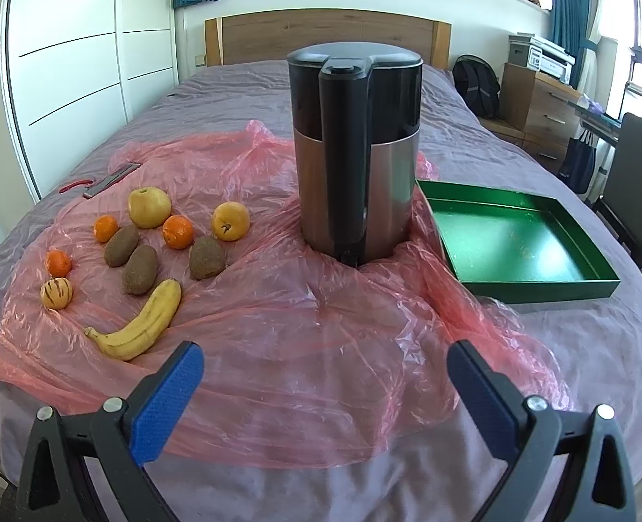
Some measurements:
Query: Range to point <479, 226> in m?
Result: 0.370
Query: Please tell me the depth of point <543, 105> as seen from the camera. I need it in m.
Result: 1.135
Query: If you stretched a string from point <139, 97> straight to point <502, 113>, how long would it be in m?
Result: 2.234
Query: Range to point <502, 113> in m?
Result: 1.450
